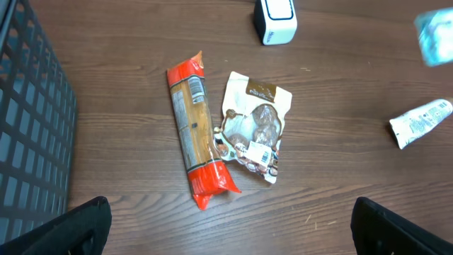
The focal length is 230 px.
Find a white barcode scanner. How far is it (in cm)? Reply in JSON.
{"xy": [274, 15], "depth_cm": 56.5}
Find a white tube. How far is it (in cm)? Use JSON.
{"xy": [413, 125], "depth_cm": 55.0}
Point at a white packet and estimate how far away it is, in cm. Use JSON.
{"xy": [257, 101], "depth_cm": 50.3}
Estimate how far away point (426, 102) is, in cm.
63.4
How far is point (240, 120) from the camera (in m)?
0.483
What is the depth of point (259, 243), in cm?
41.0
